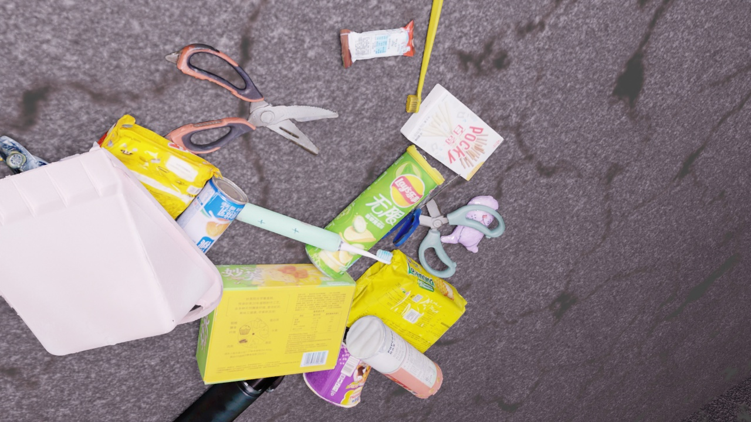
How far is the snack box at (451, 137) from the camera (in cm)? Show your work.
Opposite edges: (420, 105), (486, 160)
Real span across the line of sight: about 12.6 cm
Apparent span = sqrt((486 - 420)^2 + (160 - 105)^2) = 86 px
Focal length: about 540 px
Depth = focal length * real span / apparent span = 540 * 12.6 / 86 = 79.1 cm
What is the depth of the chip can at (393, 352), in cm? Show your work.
Opposite edges: (350, 325), (436, 392)
Real span across the line of sight: about 18.2 cm
Apparent span = sqrt((436 - 350)^2 + (392 - 325)^2) = 109 px
Depth = focal length * real span / apparent span = 540 * 18.2 / 109 = 90.2 cm
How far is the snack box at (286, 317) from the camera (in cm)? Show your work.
Opposite edges: (200, 323), (346, 323)
Real span across the line of sight: about 21.7 cm
Apparent span = 346 - 200 = 146 px
Depth = focal length * real span / apparent span = 540 * 21.7 / 146 = 80.3 cm
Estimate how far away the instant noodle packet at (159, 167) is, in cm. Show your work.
Opposite edges: (118, 119), (196, 196)
Real span across the line of sight: about 12.2 cm
Apparent span = sqrt((196 - 118)^2 + (196 - 119)^2) = 110 px
Depth = focal length * real span / apparent span = 540 * 12.2 / 110 = 59.9 cm
